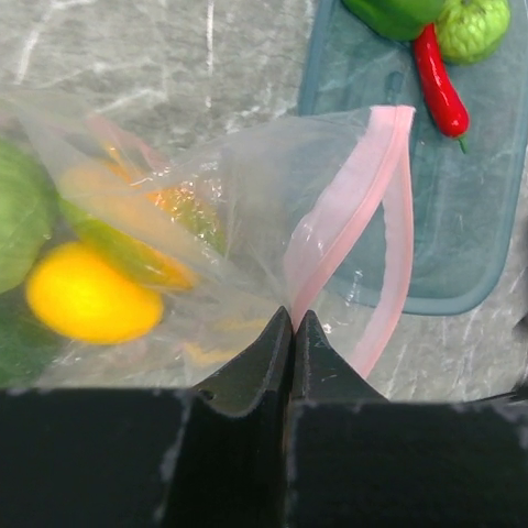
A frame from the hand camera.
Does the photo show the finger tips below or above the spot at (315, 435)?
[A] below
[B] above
B
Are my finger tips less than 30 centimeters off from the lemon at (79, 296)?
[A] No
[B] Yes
B
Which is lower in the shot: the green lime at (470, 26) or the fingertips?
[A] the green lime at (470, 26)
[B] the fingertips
B
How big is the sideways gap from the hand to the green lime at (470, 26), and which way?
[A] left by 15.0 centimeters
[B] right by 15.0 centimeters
B
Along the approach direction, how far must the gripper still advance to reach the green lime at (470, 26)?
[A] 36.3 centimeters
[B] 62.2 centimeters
A
